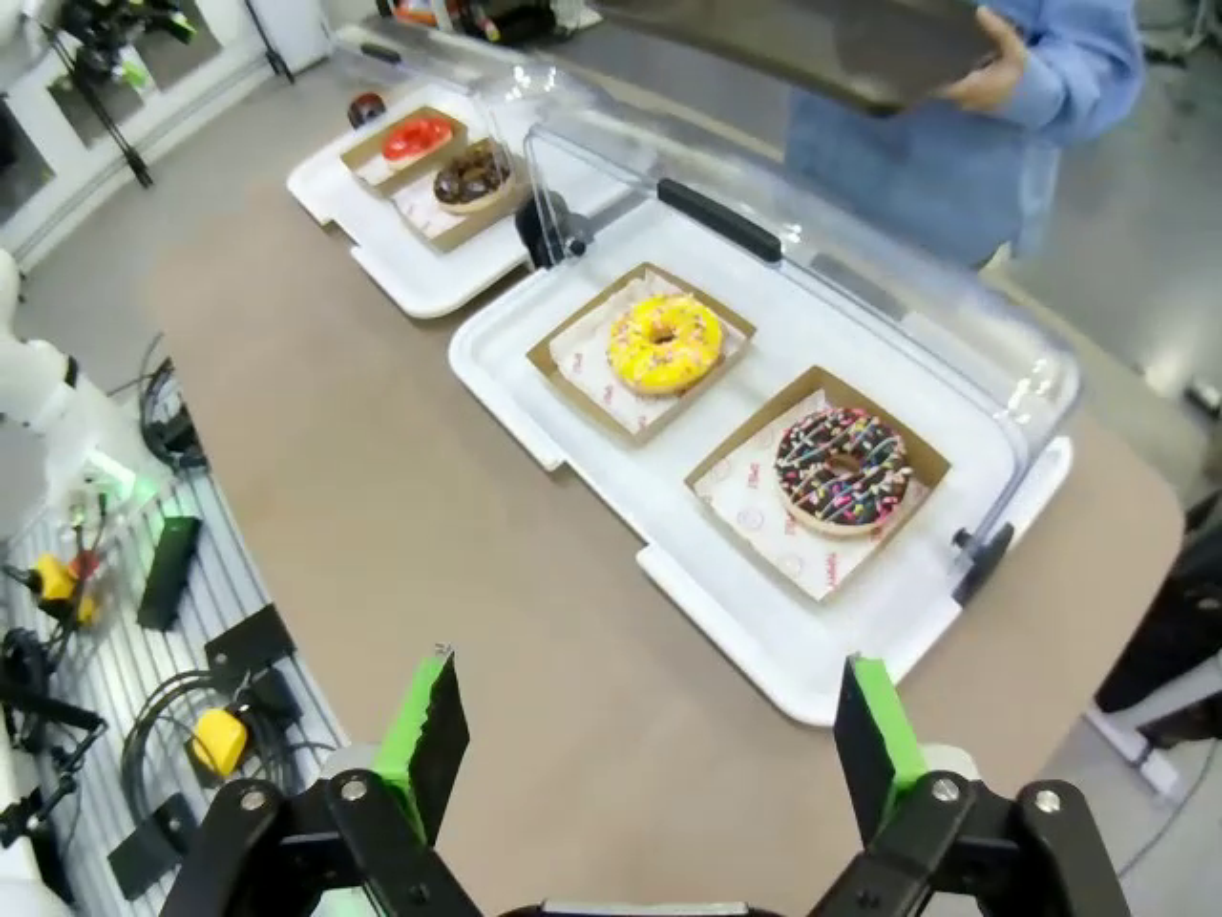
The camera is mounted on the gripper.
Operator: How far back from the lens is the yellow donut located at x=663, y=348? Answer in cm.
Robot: 53.0 cm
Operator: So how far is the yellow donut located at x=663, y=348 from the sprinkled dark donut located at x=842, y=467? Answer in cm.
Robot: 16.6 cm
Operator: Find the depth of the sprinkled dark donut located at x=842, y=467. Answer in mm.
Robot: 460 mm
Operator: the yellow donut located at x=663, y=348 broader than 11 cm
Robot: no
